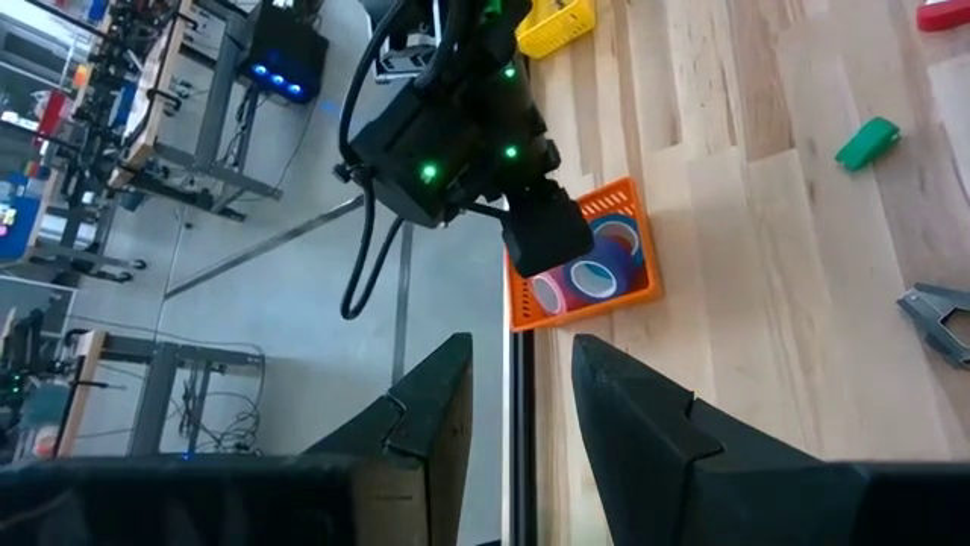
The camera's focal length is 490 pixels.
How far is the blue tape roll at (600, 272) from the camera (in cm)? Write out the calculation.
True size ~ 6.4 cm
Edge pixels: (577, 296), (627, 248)
Apparent size = sqrt((627 - 577)**2 + (296 - 248)**2) = 69 px
Depth = focal length * true size / apparent size = 490 * 6.4 / 69 = 45.4 cm
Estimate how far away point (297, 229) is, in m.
3.025
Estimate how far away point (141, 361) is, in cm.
250.8
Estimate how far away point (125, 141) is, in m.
2.979
